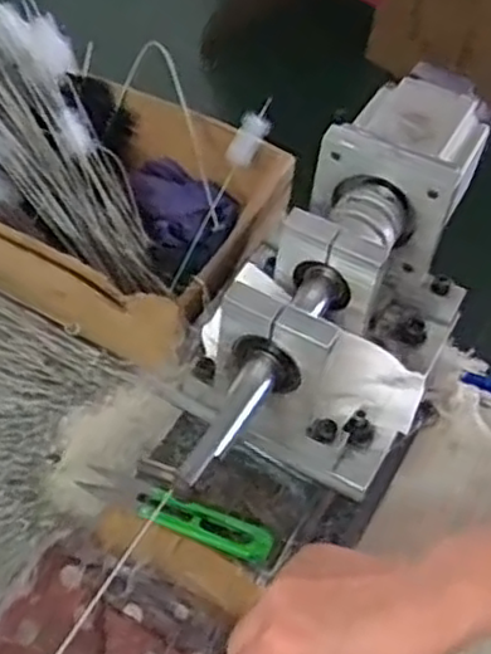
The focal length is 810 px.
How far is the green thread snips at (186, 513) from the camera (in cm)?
47.5
